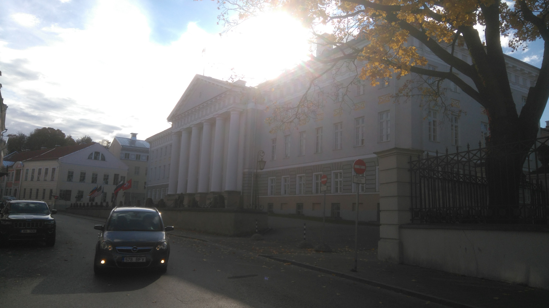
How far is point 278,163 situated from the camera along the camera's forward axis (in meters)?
44.0

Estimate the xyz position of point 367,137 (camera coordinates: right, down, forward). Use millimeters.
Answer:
(7516, -1324, 33094)

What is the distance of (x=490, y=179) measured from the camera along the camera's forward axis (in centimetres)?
1016

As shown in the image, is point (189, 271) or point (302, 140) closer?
point (189, 271)

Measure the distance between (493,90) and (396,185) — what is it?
12.1 ft

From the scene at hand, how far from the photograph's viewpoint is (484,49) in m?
13.3

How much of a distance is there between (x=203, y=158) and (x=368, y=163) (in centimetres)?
2647

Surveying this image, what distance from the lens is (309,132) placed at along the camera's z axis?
131 feet

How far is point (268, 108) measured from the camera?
17.7 m

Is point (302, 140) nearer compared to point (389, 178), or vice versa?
point (389, 178)

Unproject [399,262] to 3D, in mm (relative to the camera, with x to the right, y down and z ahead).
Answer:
(3679, 3210, 12031)

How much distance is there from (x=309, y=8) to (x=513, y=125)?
6.38 metres

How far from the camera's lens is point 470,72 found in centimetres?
1168

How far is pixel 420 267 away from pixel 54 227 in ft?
40.2

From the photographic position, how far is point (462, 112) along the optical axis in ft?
110

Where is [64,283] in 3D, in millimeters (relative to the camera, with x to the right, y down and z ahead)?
(-4242, 2622, 8227)

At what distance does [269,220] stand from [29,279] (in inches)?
909

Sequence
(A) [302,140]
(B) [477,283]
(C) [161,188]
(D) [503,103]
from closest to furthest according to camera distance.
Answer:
1. (B) [477,283]
2. (D) [503,103]
3. (A) [302,140]
4. (C) [161,188]

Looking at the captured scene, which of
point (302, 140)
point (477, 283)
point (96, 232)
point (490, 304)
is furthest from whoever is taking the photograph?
point (302, 140)

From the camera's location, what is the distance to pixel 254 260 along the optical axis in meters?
13.4

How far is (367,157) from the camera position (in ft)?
107

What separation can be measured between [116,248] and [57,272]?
68.7 inches
